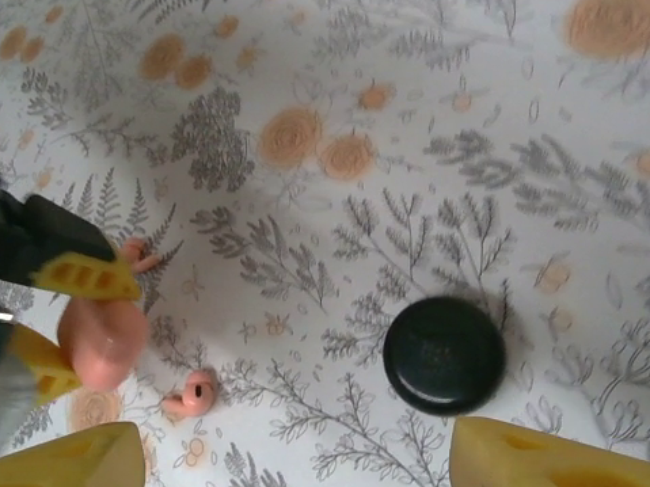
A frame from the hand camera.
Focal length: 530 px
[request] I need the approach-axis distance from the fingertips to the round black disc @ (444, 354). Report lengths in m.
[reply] 0.100 m
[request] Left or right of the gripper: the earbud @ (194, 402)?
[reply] left
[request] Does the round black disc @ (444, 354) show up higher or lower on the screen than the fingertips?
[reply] higher
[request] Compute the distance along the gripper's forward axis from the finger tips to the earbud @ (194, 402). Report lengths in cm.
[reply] 13.3 cm
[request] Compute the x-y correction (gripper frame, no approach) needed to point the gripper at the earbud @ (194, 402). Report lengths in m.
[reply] 0.047 m left, 0.109 m down
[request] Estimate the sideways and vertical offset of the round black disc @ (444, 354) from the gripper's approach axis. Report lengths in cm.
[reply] 6.0 cm right, 5.7 cm down
